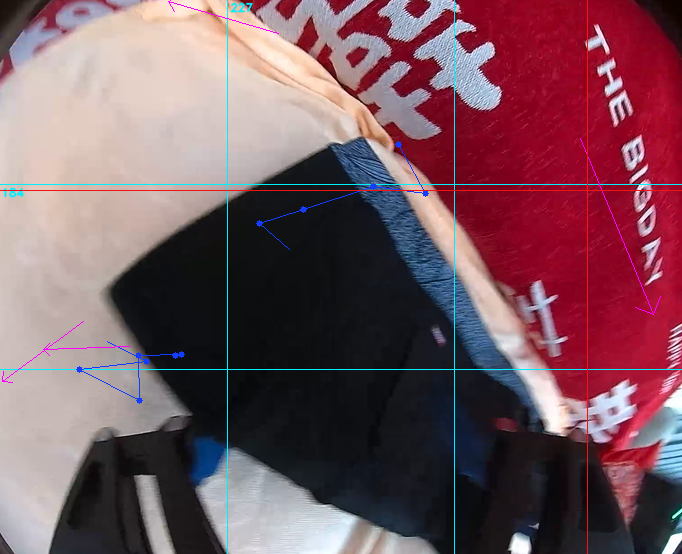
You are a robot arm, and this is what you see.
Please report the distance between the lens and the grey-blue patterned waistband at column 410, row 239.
18 cm
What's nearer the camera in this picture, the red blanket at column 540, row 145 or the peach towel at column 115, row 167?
The peach towel
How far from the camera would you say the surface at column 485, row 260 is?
26 cm
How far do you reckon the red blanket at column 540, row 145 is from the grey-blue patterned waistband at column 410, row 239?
15 cm
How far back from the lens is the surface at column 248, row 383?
12 cm
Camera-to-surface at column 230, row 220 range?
14 cm
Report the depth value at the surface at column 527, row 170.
19 cm
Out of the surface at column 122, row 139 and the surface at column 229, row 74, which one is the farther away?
The surface at column 229, row 74
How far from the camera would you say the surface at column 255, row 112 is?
19 cm
